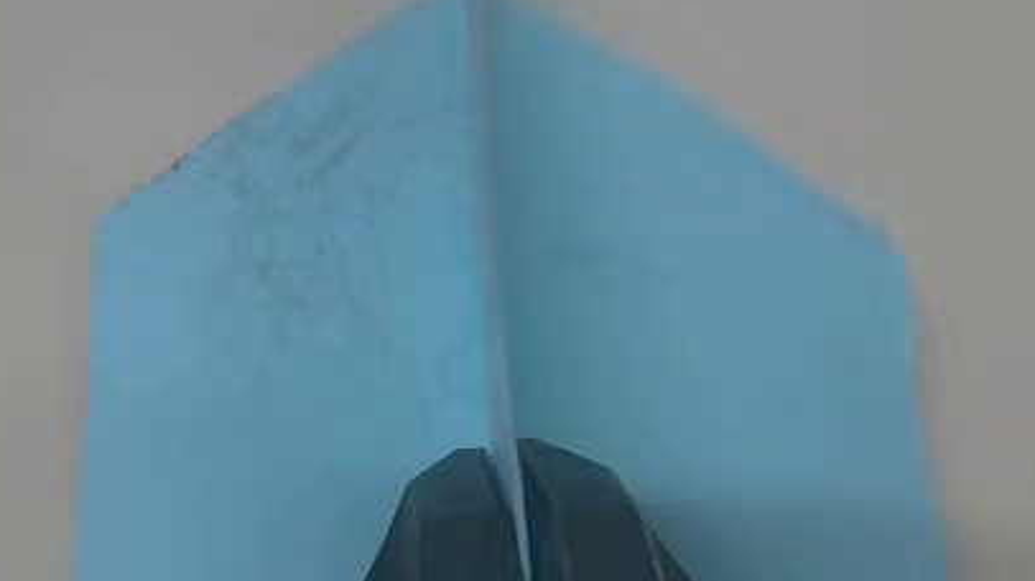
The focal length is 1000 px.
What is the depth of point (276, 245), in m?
0.112
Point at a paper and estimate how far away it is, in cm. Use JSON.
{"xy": [271, 375], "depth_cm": 10.7}
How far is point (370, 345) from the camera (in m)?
0.108
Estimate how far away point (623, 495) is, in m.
0.079
